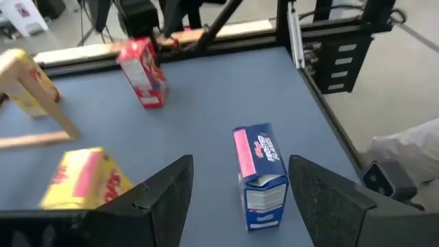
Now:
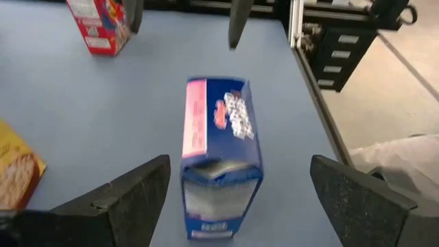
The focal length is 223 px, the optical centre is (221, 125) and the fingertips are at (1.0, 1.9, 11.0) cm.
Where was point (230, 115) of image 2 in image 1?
[263, 149]
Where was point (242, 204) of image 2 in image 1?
[280, 200]
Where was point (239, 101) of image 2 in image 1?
[267, 140]
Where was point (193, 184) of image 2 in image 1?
[251, 191]
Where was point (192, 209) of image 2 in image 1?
[251, 207]
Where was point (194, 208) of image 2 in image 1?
[252, 207]
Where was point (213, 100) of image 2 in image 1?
[252, 141]
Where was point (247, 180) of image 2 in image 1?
[280, 184]
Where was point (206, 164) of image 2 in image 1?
[257, 179]
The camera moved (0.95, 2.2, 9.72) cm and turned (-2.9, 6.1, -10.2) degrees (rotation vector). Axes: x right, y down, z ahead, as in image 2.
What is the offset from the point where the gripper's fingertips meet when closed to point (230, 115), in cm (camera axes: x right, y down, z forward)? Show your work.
In image 1: (263, 149)
Lens distortion: small
Corrected for the turn = (263, 149) rotated by (2.9, -6.1, 10.2) degrees = (235, 142)
Disparity in y = 142 - 115 = 27 px
Pixels from centre = 142 - 125 = 17 px
Depth = (focal length * move down - pixels from centre * move ahead) / disparity = (223 * 2.2 - 17 * 9.72) / 27 = (490.6 - 165.24) / 27 = 325.36 / 27 = 12.1 cm
Right of the camera = (x - centre x) * depth / focal length = (230 - 221) * 12.1 / 223 = 0.5 cm
Down from the camera = (y - centre y) * depth / focal length = (115 - 125) * 12.1 / 223 = -0.5 cm
From the fingertips = (right, down, depth) - fingertips = (0.5, -0.5, 12.1) - (1.0, 1.9, 11.0) = (-0.5, -2.4, 1.1) cm
Would closing now pinch that exact spot? no
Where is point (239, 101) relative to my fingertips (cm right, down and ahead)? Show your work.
In image 1: (267, 140)
Lens distortion: small
Corrected for the turn = (267, 140) rotated by (2.9, -6.1, 10.2) degrees = (240, 134)
Disparity in y = 134 - 101 = 33 px
Pixels from centre = 134 - 125 = 9 px
Depth = (focal length * move down - pixels from centre * move ahead) / disparity = (223 * 2.2 - 9 * 9.72) / 33 = (490.6 - 87.48) / 33 = 403.12 / 33 = 12.2 cm
Right of the camera = (x - centre x) * depth / focal length = (239 - 221) * 12.2 / 223 = 1.0 cm
Down from the camera = (y - centre y) * depth / focal length = (101 - 125) * 12.2 / 223 = -1.3 cm
From the fingertips = (right, down, depth) - fingertips = (1.0, -1.3, 12.2) - (1.0, 1.9, 11.0) = (0.0, -3.2, 1.2) cm
Would closing now pinch that exact spot? no
